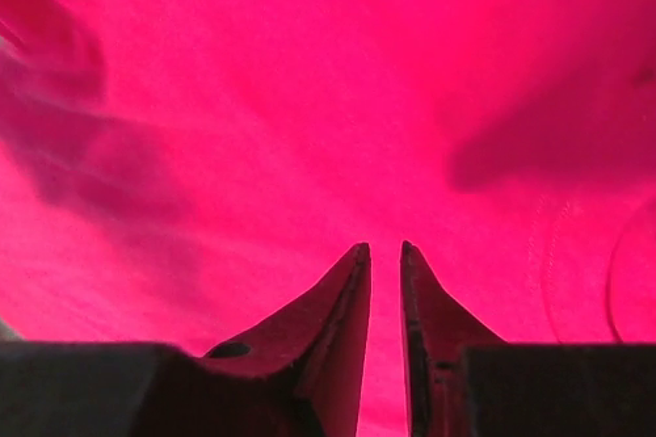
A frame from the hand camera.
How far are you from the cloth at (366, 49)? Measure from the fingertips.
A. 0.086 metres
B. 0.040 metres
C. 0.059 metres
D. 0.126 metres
C

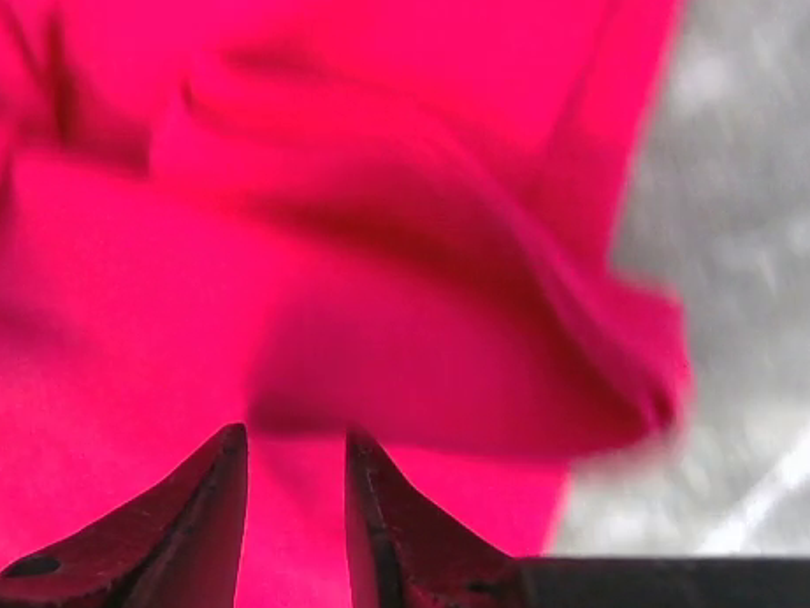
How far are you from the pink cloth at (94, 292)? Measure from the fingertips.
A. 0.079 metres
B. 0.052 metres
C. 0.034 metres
B

